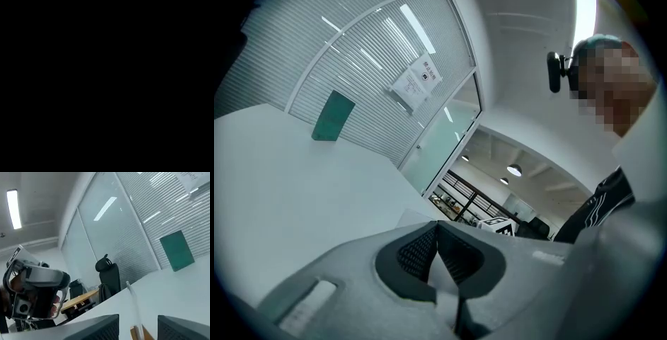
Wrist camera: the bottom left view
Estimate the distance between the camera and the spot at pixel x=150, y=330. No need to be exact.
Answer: approximately 20 cm
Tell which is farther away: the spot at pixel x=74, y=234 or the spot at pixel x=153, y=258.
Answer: the spot at pixel x=74, y=234
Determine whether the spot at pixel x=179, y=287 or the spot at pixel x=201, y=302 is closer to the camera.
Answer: the spot at pixel x=201, y=302
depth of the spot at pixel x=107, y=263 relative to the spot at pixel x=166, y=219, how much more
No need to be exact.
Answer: approximately 46 cm
